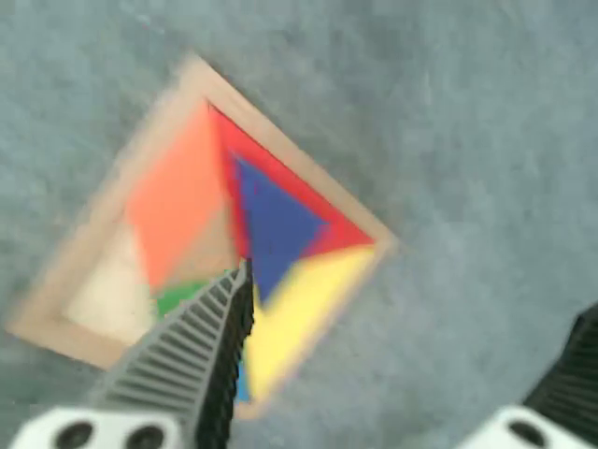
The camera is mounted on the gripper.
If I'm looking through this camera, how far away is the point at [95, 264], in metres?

about 0.164 m

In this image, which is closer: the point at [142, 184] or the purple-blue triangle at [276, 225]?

the point at [142, 184]

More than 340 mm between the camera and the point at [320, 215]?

no

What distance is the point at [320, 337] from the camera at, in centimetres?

about 21.9 cm

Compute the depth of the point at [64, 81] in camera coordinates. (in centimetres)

about 14.3 cm

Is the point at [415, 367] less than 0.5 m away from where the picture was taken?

yes

